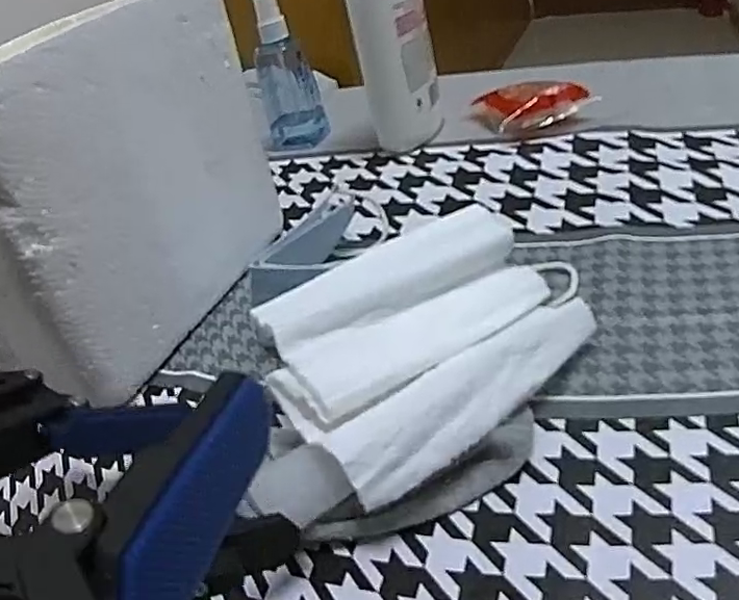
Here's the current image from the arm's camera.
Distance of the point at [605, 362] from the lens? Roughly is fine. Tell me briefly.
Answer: Looks like 23 centimetres.
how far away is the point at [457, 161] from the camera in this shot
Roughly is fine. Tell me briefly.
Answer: About 41 centimetres.
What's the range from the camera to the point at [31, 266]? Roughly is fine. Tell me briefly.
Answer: 24 centimetres.
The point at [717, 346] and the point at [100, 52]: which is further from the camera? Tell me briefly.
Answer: The point at [100, 52] is further.
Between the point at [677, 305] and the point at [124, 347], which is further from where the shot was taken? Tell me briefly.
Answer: I'd go with the point at [124, 347].
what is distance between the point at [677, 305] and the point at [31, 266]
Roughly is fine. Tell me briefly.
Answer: Roughly 27 centimetres in a straight line.
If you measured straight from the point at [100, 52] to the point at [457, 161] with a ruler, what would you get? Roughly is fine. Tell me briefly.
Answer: Roughly 24 centimetres in a straight line.
